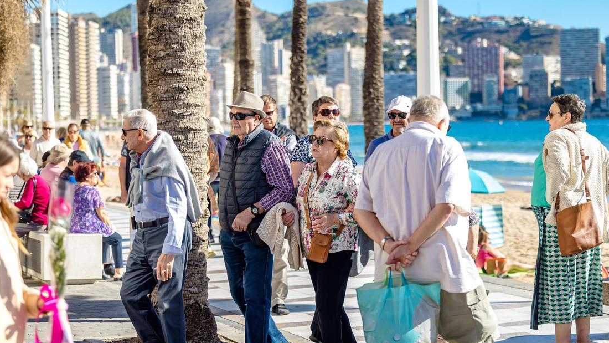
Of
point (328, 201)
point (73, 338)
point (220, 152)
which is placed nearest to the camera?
point (328, 201)

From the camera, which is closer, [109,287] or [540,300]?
[540,300]

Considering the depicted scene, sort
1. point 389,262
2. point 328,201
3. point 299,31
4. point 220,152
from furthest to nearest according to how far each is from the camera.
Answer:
point 299,31, point 220,152, point 328,201, point 389,262

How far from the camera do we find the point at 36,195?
29.5ft

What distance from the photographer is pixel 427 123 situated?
4.26m

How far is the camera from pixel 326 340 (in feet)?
17.5

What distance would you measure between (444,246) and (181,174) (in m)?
1.84

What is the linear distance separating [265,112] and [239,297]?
2.19 meters

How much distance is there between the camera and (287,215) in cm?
554

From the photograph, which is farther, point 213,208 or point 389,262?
point 213,208

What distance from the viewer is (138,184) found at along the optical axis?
511 centimetres

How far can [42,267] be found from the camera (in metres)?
8.99

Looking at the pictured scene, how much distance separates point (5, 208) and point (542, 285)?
13.7ft

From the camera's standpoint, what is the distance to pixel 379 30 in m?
16.7

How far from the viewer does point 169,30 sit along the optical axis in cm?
621

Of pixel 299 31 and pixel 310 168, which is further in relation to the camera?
pixel 299 31

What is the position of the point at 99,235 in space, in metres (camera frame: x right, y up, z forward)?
(-2.35, -0.74, 9.01)

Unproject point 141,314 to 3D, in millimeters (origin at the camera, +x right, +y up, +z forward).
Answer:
(-1099, -963, 5295)

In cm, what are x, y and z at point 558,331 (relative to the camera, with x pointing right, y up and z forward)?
(186, -117, 578)

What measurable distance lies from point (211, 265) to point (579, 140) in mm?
5903

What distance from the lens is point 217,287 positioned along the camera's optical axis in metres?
9.05

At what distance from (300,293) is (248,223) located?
3.16 metres

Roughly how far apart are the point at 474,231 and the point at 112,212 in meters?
13.9
